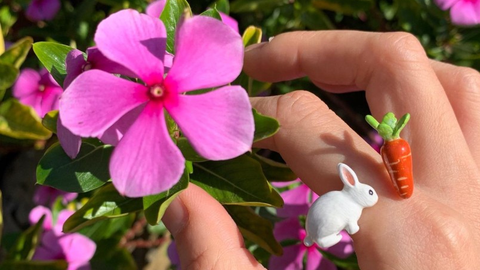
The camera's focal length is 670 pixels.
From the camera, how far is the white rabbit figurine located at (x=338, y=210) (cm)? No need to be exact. around 17 cm
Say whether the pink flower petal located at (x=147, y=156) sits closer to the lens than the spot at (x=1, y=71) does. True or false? true
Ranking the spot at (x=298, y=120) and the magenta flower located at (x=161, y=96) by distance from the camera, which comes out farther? the spot at (x=298, y=120)
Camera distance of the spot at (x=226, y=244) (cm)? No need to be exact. around 18 cm
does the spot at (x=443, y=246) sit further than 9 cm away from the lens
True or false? true
